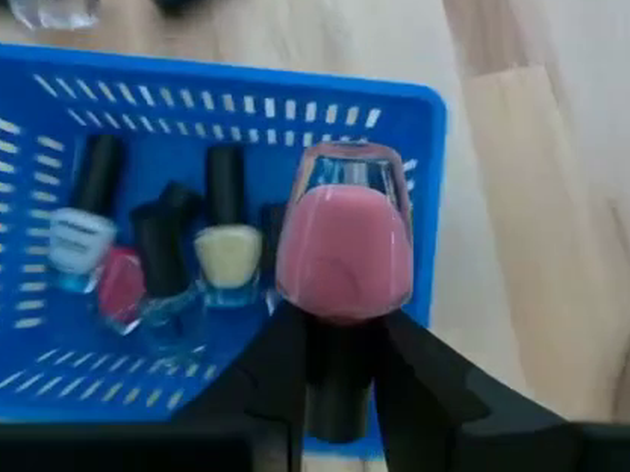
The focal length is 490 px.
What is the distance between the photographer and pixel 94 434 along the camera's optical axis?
33mm

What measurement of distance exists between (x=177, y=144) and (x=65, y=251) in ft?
0.20

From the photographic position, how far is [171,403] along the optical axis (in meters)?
0.16

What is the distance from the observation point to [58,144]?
191 millimetres

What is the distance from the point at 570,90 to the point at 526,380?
126 mm

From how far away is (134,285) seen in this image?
184 millimetres

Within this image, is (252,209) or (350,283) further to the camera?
(252,209)

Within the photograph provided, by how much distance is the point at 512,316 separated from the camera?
0.691 feet

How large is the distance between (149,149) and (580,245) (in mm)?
188

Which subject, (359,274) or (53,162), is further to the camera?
(53,162)

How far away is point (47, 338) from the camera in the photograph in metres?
0.19

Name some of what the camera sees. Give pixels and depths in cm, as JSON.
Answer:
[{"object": "small blue basket", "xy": [423, 109], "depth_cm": 15.3}, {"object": "pink nail polish bottle", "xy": [341, 250], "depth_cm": 8.6}]

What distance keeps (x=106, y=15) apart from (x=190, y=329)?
138mm

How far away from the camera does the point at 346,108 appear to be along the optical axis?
16.2cm

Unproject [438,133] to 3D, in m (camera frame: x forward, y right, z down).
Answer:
(0.151, 0.037, -0.031)

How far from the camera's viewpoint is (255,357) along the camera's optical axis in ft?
0.25

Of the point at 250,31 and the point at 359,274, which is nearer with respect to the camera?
the point at 359,274

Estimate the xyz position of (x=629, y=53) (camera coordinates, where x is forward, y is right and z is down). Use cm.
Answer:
(21.9, 13.7, -8.0)
